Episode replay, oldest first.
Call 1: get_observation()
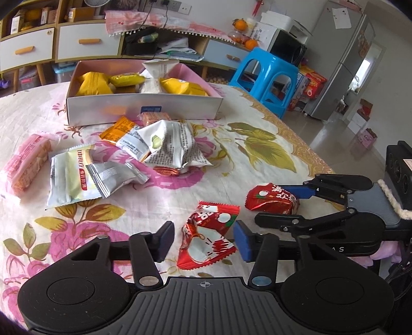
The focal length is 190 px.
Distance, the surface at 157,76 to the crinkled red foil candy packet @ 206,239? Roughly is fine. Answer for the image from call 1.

354 mm

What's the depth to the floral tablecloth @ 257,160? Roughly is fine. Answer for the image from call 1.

301 mm

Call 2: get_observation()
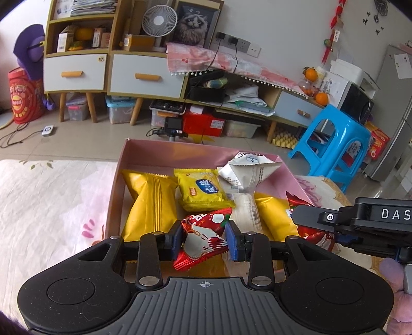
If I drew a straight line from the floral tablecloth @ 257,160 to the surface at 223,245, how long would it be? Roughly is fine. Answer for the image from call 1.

195 mm

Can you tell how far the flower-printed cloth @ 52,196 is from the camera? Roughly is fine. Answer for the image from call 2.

190 mm

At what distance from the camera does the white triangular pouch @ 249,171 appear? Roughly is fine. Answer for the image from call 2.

258 mm

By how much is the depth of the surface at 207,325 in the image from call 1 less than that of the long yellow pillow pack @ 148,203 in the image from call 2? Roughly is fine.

131 mm

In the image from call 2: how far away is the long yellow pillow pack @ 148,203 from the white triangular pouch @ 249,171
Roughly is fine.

144 mm

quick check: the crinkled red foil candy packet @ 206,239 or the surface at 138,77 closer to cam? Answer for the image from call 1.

the crinkled red foil candy packet @ 206,239

